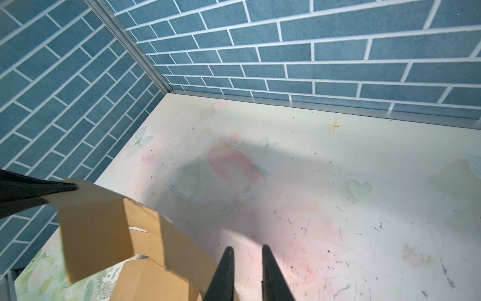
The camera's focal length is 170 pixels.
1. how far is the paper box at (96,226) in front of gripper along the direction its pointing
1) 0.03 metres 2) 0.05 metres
2
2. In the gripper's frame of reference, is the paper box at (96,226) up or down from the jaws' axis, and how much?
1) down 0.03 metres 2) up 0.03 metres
1
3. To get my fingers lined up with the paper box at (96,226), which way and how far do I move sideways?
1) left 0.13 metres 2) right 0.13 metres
1
